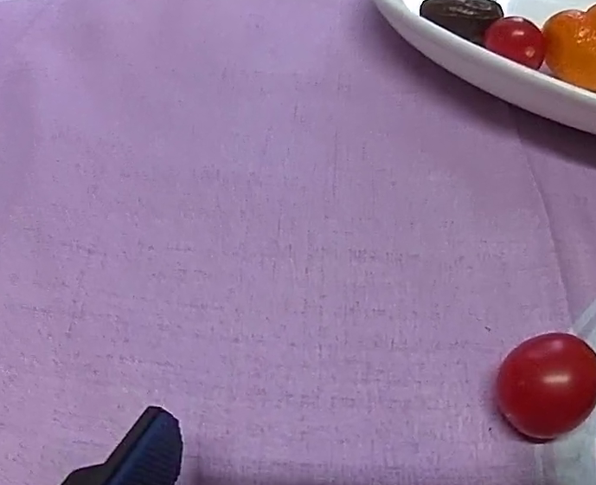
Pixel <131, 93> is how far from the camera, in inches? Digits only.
9.2
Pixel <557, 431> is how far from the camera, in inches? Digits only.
4.8
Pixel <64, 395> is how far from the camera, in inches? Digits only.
5.7
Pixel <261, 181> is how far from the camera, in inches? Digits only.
7.7
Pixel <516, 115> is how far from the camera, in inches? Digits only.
8.8
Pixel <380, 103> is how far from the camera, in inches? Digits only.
8.9
